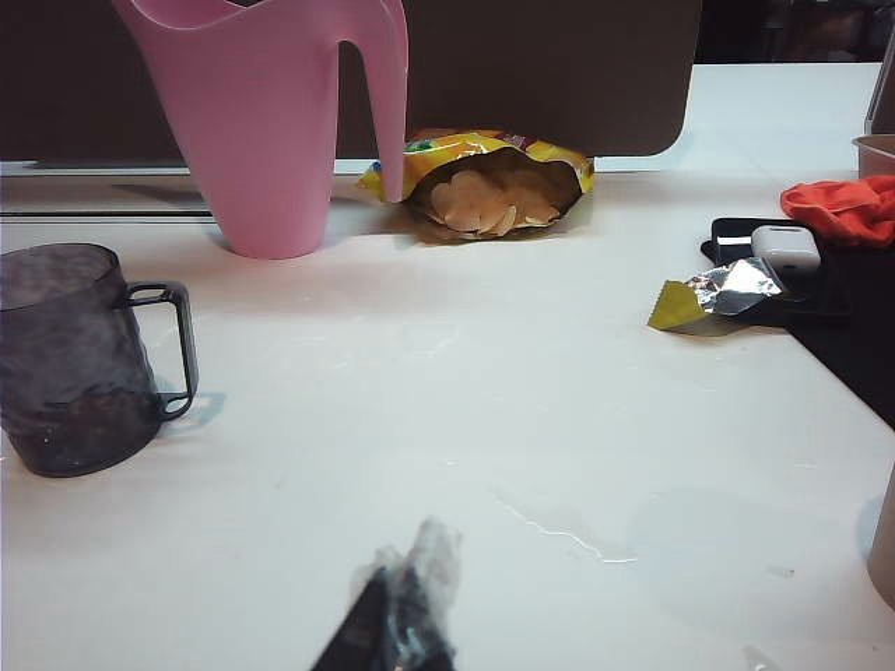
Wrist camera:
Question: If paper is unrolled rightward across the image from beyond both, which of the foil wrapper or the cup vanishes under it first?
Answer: the cup

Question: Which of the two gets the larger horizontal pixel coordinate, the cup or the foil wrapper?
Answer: the foil wrapper

